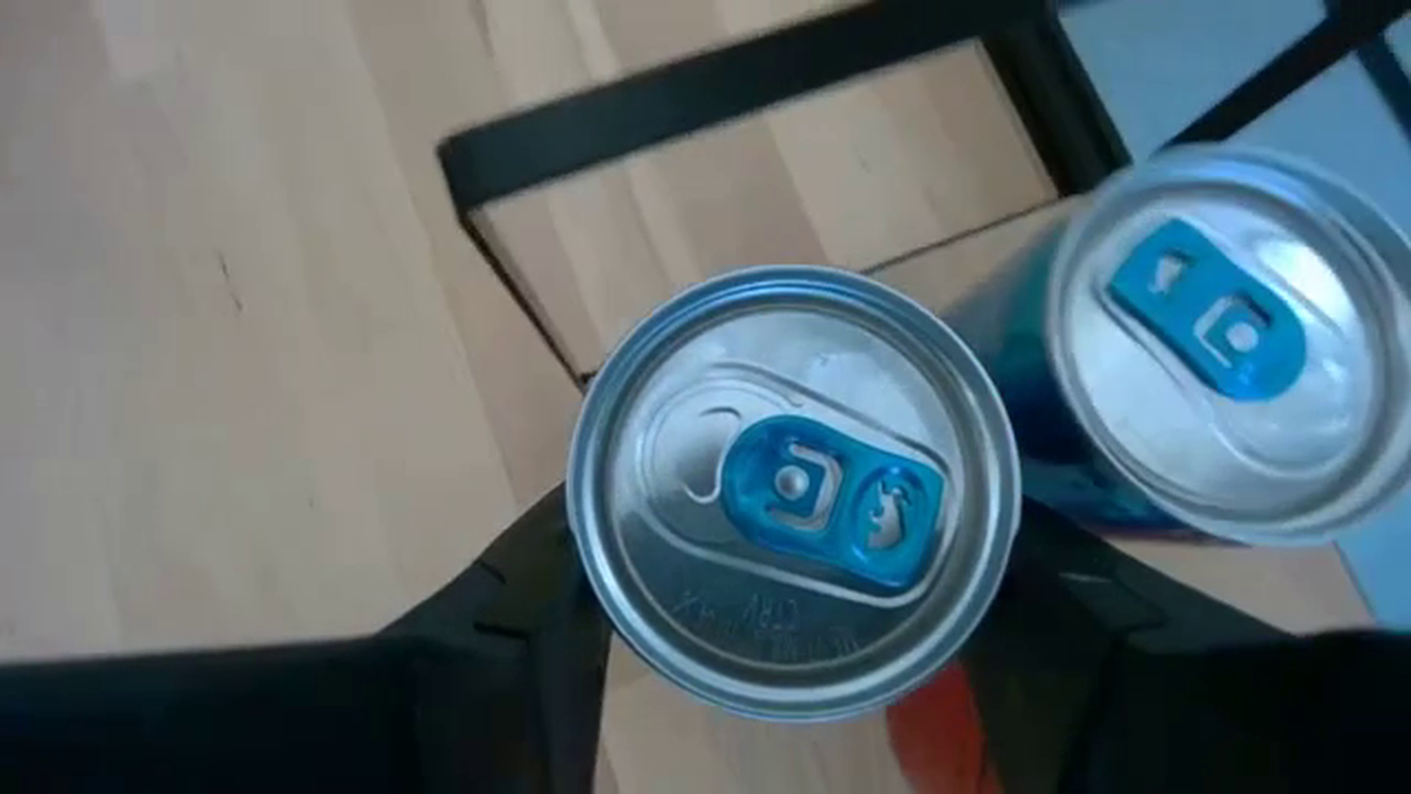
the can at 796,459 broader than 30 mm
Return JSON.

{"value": true}

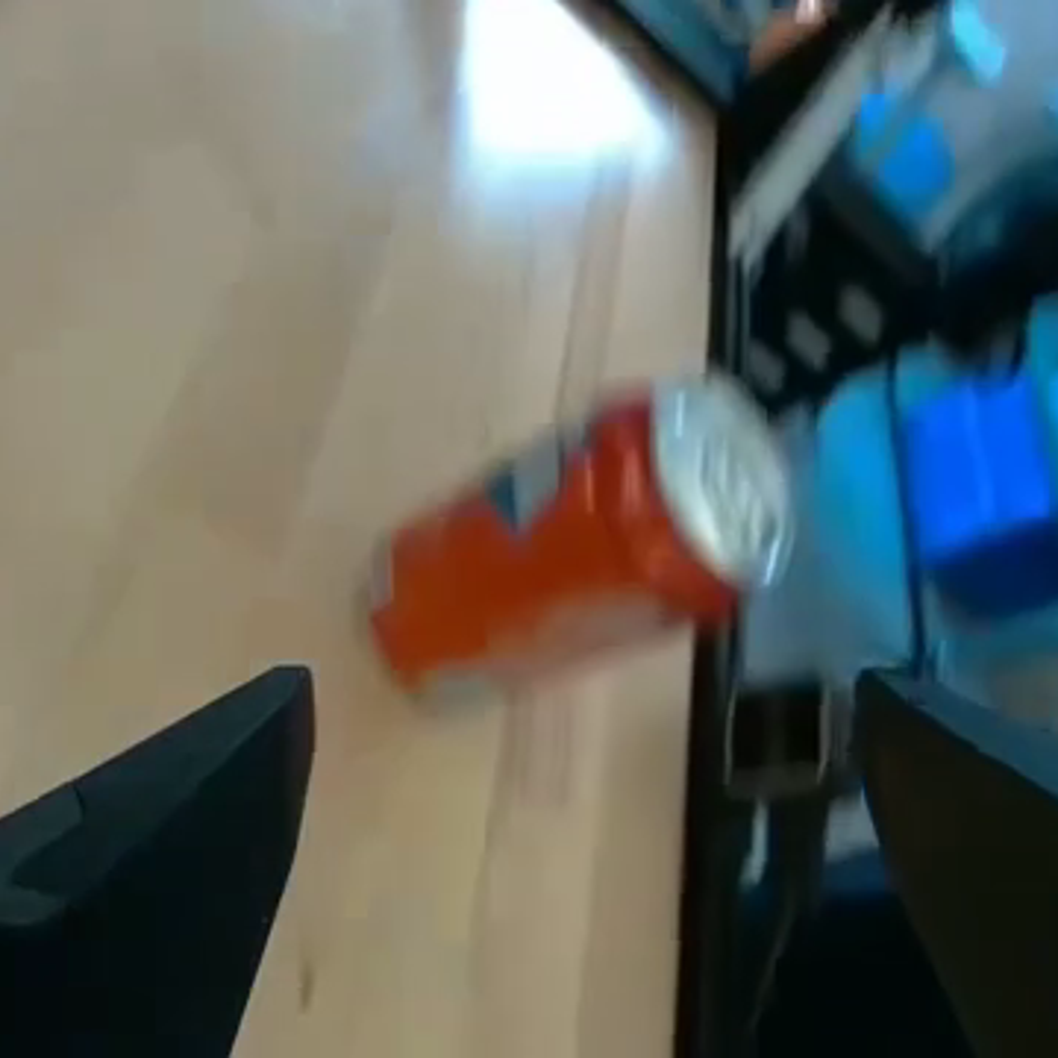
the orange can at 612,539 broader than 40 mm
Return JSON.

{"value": true}

